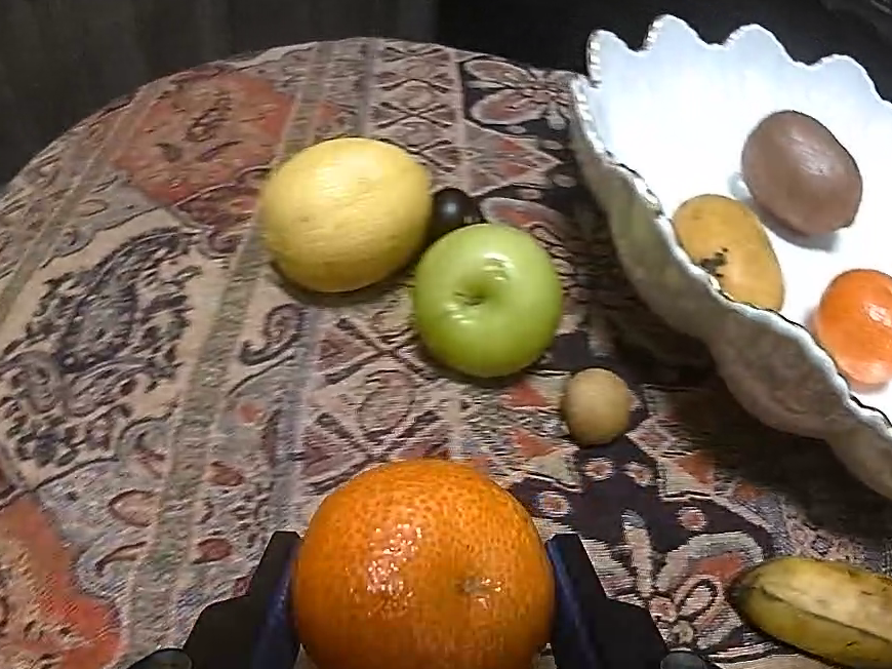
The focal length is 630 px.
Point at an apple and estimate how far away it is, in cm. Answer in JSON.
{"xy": [486, 300], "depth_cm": 18.5}
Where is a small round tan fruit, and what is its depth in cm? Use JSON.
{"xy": [597, 405], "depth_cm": 18.7}
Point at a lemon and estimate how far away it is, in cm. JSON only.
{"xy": [346, 212], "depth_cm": 19.6}
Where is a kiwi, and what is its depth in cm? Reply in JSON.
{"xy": [802, 171], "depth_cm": 23.3}
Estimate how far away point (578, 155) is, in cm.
21.4
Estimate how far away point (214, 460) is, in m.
0.18
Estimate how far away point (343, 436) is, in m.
0.19
